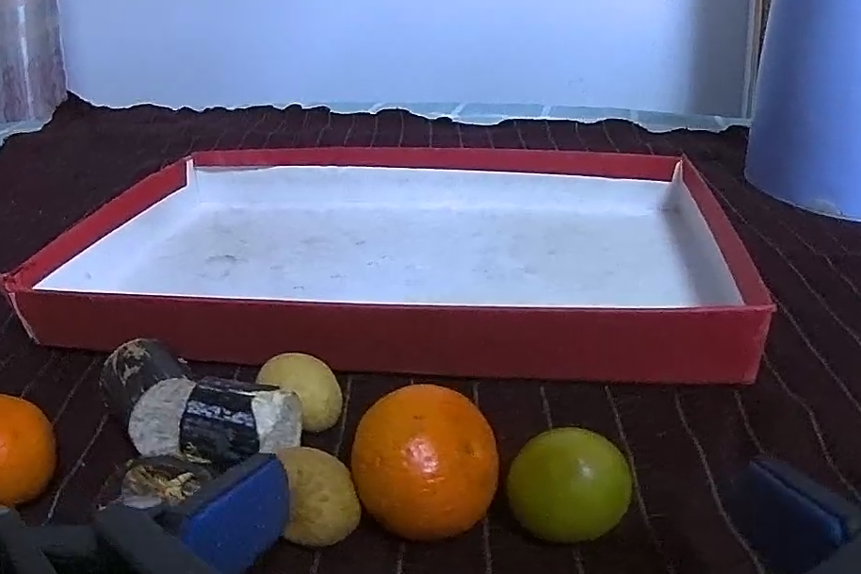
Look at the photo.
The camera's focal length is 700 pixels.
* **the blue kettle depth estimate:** 42.1cm
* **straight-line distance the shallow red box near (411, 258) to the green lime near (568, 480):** 20.4cm
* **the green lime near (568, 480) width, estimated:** 3.4cm
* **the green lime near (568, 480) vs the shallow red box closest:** The green lime
